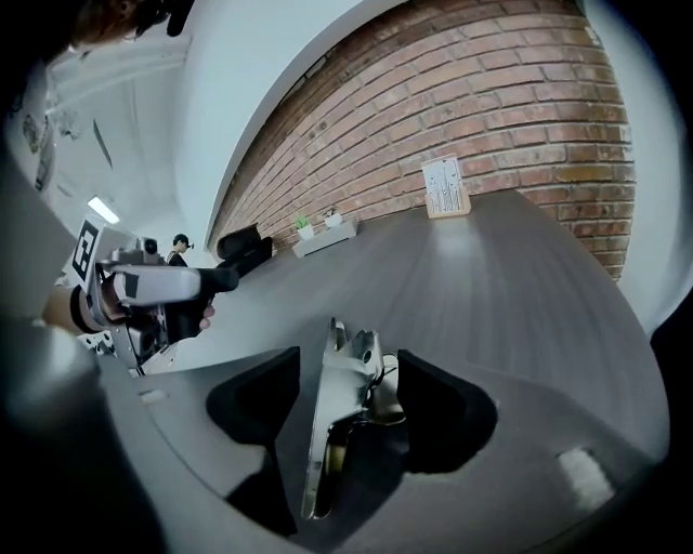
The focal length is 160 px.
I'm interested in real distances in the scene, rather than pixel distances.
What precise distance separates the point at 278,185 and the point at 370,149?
1.947 feet

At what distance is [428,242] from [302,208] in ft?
2.47

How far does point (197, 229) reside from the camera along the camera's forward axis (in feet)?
7.74

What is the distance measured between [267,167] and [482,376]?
44.79 inches

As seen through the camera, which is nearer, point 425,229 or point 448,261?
point 448,261

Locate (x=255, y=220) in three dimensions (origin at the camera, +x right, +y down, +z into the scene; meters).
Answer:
(-0.757, -0.418, 1.216)

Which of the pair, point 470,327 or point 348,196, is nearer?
point 470,327

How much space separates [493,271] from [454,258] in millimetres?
61

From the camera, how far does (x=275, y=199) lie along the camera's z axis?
933 mm

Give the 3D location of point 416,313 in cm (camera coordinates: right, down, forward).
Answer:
(7.2, 4.4, 16.0)

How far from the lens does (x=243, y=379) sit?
0.05 meters

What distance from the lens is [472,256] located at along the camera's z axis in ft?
0.63

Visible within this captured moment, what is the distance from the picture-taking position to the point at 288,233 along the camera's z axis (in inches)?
41.32

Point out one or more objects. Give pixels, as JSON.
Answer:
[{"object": "clip", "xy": [338, 401]}]

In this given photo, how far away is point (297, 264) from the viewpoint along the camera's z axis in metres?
0.55

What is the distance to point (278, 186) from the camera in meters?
0.85

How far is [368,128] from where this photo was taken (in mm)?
460

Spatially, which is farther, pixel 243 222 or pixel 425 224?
pixel 243 222
